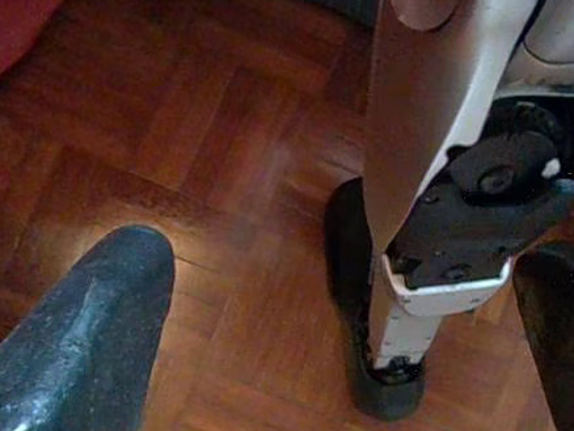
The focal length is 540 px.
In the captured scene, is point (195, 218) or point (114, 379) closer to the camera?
point (114, 379)

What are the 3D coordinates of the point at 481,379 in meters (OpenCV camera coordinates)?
(0.193, 0.162, 0.506)

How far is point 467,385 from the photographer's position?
50.5cm

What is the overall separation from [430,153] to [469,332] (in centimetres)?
38.8

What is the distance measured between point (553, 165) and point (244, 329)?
1.158 feet

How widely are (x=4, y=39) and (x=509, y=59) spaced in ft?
1.268

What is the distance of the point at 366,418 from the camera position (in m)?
0.495

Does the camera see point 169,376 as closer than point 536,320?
No

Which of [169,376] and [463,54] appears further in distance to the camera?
[169,376]

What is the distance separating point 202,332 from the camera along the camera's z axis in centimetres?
48.9

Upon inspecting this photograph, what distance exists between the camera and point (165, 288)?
9.4 cm

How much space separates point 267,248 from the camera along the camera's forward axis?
1.625ft

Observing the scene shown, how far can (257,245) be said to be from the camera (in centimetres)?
49.5

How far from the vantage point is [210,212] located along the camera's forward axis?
492mm

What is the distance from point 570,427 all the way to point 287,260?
1.372 ft

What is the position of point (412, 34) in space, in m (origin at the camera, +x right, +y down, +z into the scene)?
(0.038, -0.055, 0.159)

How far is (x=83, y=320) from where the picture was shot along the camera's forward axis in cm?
6.7
